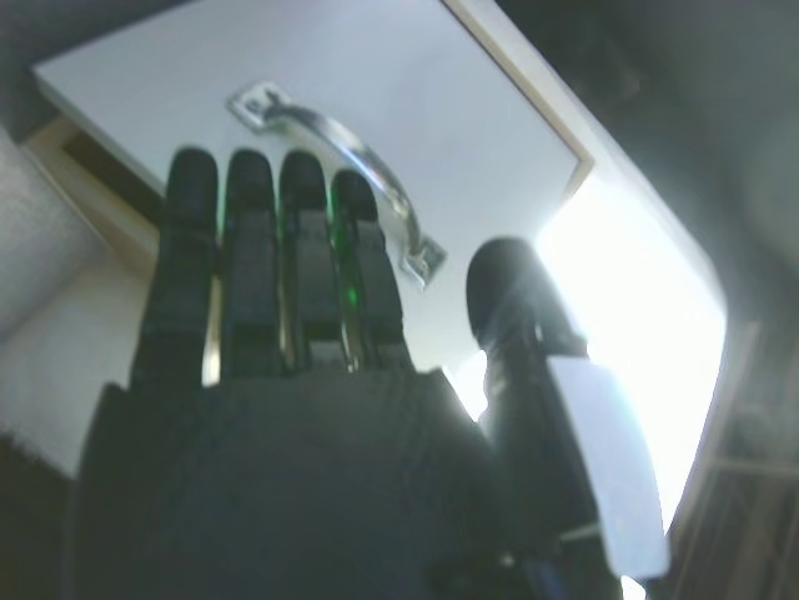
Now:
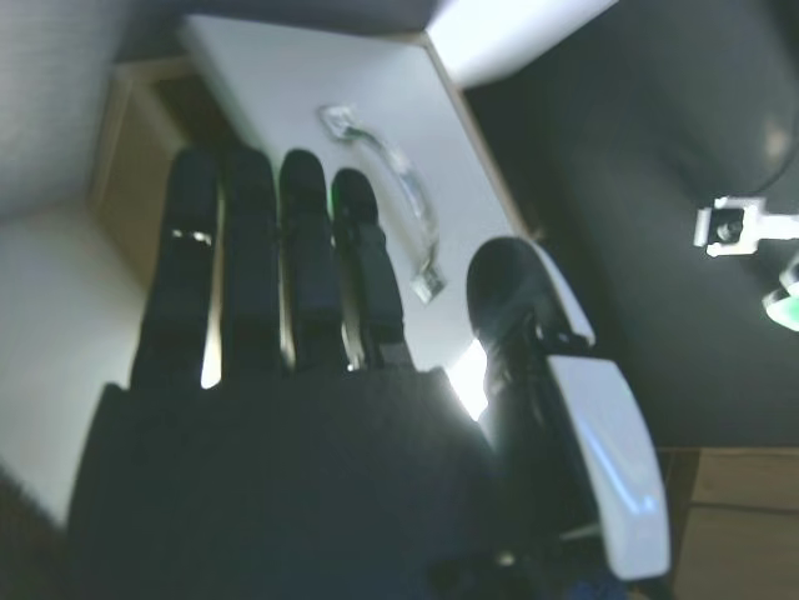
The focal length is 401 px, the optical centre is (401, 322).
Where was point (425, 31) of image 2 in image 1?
out of view
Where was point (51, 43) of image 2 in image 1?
out of view
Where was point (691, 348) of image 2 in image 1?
out of view
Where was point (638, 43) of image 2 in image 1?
out of view
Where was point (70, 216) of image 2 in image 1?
[100, 275]
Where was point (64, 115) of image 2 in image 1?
[16, 210]
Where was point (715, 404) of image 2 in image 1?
out of view
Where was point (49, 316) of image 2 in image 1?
[115, 371]
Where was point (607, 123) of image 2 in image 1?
out of view
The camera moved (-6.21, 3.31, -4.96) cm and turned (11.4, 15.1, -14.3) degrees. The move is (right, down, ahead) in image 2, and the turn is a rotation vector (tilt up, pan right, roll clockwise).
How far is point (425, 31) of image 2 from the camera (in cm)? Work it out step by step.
In image 1: out of view, so can't triangulate
Estimated depth ≈ 37.7 cm
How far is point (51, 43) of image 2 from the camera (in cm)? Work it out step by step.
In image 1: out of view, so can't triangulate
Estimated depth ≈ 17.3 cm
